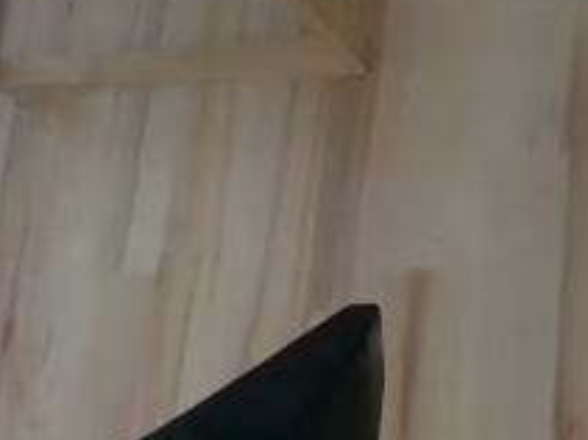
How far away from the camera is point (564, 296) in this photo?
444 mm

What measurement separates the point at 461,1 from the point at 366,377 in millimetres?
444

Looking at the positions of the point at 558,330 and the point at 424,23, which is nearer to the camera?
the point at 558,330

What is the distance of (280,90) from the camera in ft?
1.765

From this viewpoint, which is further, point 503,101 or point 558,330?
point 503,101

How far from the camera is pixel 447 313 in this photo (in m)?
0.467

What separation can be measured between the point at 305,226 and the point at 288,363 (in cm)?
42.2

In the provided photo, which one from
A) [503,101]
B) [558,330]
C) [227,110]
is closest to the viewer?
[558,330]

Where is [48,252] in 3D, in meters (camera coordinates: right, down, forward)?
(-0.137, 0.018, 0.572)

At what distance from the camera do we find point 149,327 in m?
0.534

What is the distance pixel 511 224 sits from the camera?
464 mm

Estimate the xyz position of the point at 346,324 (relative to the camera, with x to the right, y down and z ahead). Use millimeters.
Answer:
(6, 11, 98)

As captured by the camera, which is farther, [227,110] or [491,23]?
[227,110]

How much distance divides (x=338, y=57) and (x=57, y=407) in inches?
9.78

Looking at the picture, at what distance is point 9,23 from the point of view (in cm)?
62.7

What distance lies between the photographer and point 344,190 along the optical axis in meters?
0.507

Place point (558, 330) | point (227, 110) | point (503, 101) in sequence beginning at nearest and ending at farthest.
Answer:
point (558, 330)
point (503, 101)
point (227, 110)

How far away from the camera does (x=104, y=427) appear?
0.529 metres

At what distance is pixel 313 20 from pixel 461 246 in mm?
139

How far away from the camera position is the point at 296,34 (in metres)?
0.543

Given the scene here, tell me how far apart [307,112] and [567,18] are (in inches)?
6.15

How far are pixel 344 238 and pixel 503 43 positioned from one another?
0.456ft

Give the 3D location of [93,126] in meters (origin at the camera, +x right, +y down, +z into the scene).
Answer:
(-0.115, -0.056, 0.582)
